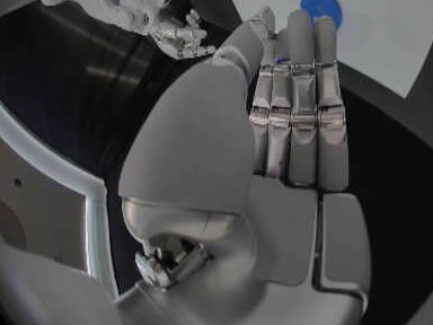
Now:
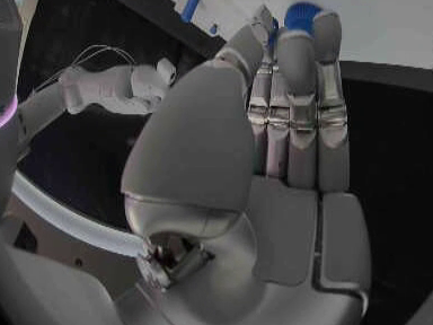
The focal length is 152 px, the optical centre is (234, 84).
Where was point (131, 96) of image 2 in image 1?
[117, 3]
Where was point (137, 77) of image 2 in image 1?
out of view
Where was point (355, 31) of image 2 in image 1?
[357, 35]
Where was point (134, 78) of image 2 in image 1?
out of view
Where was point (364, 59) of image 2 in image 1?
[354, 64]
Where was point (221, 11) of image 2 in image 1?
out of view
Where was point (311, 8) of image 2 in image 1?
out of view
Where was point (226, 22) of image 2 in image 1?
out of view
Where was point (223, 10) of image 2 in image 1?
out of view
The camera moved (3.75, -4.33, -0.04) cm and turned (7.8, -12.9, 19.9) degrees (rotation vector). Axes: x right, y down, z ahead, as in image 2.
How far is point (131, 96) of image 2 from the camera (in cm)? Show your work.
Match in image 1: (117, 3)
Lens distortion: too large to triangulate
Depth ~ 35.7 cm
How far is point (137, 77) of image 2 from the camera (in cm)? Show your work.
Match in image 1: out of view, so can't triangulate
Depth ~ 34.8 cm
